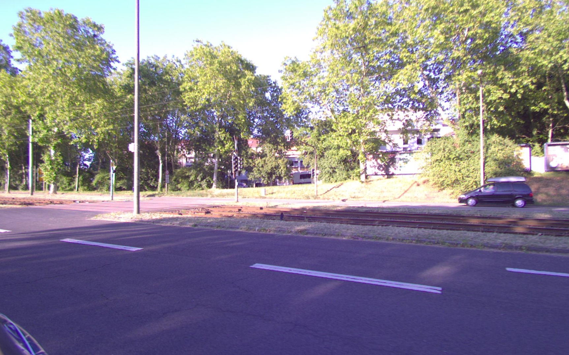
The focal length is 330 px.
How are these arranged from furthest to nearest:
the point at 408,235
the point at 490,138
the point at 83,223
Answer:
the point at 490,138
the point at 83,223
the point at 408,235

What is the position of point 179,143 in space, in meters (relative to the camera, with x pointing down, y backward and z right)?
(-6.23, -61.21, -19.58)

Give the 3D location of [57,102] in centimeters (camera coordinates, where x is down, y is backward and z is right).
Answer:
(-786, -3554, -2447)

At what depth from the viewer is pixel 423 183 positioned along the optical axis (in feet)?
111

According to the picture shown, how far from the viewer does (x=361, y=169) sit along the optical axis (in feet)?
116

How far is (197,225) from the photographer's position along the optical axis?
36.0 feet

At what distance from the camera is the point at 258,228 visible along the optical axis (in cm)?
1010

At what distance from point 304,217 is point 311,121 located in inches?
1371

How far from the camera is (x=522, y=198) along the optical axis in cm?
2220

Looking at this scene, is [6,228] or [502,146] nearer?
[6,228]

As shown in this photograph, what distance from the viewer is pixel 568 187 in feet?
90.9

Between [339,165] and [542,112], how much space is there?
77.0 feet

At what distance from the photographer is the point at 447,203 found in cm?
2741

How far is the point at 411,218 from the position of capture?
1382 cm

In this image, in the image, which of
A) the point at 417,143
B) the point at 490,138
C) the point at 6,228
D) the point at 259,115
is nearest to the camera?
the point at 6,228

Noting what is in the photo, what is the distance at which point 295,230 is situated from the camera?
9.44m

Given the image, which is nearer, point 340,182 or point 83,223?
point 83,223

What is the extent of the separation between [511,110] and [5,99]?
2106 inches

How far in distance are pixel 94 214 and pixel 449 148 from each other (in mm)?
28717

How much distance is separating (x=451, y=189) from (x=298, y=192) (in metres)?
15.6

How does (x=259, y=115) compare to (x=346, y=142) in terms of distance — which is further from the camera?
(x=259, y=115)

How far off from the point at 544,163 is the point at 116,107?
49.2 metres

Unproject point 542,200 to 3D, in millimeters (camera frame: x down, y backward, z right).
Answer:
(1464, -21718, 17063)
